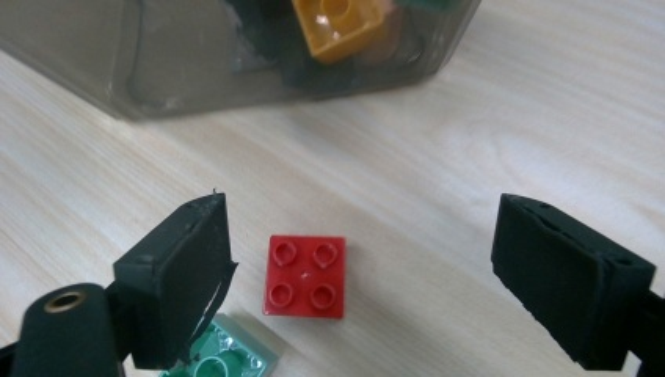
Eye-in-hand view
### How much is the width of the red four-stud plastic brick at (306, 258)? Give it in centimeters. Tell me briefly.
About 3.0 centimeters.

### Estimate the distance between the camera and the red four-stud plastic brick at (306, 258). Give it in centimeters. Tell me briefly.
It's roughly 13.8 centimeters from the lens.

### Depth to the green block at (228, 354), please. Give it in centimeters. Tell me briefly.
About 13.0 centimeters from the camera.

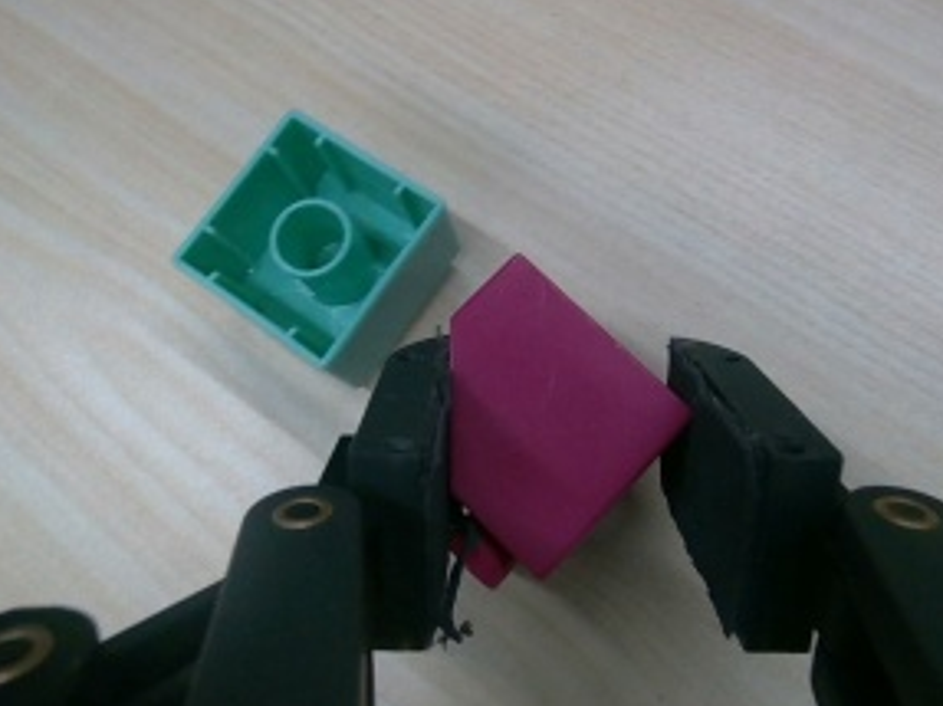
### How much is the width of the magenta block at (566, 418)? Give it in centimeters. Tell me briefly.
About 2.8 centimeters.

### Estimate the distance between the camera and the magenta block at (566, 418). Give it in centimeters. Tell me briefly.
It's roughly 8.9 centimeters from the lens.

